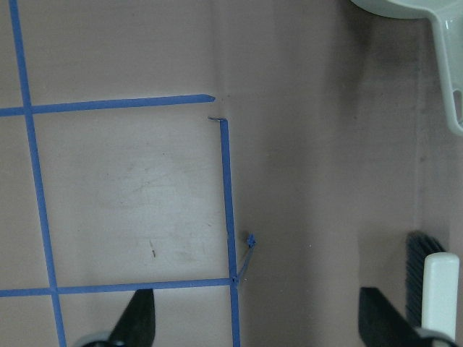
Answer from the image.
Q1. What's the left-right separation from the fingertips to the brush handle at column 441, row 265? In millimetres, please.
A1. 220 mm right

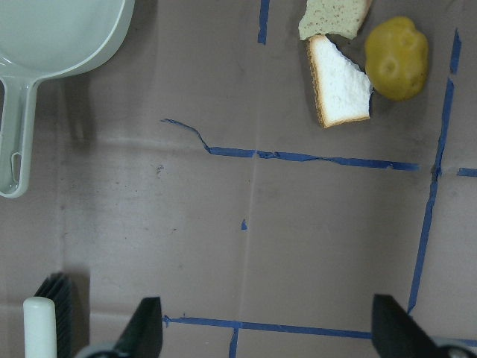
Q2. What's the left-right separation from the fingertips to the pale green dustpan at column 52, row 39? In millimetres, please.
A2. 244 mm left

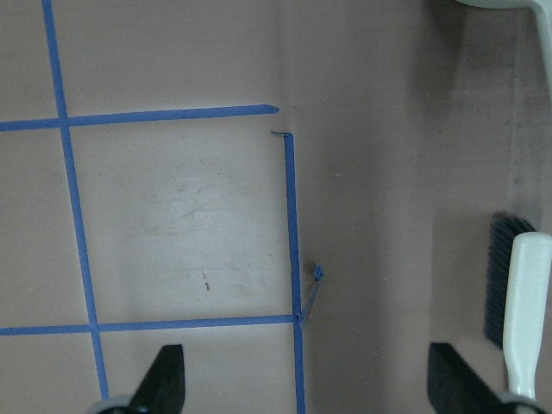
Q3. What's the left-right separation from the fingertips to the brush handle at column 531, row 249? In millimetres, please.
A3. 233 mm right

